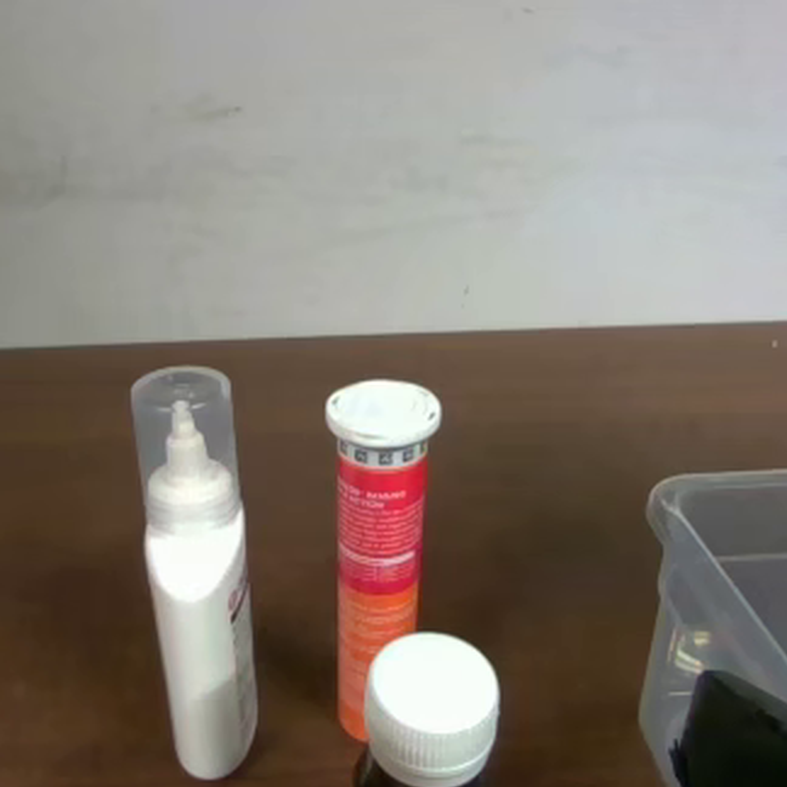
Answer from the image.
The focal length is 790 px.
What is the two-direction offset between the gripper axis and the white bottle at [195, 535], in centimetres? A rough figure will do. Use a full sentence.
The in-plane displacement from the gripper axis to the white bottle at [195, 535] amounts to 3 centimetres left and 6 centimetres down.
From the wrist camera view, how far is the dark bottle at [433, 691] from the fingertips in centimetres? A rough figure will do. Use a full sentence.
Distance from the claw tips to the dark bottle at [433, 691] is estimated at 9 centimetres.
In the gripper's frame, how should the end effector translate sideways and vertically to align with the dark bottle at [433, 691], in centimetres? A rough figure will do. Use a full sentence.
In the end effector's frame, pointing the fingers straight at the dark bottle at [433, 691] calls for a shift of 3 centimetres right and 6 centimetres down.
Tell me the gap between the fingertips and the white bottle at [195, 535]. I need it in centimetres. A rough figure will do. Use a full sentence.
The white bottle at [195, 535] lies roughly 15 centimetres from the fingertips.
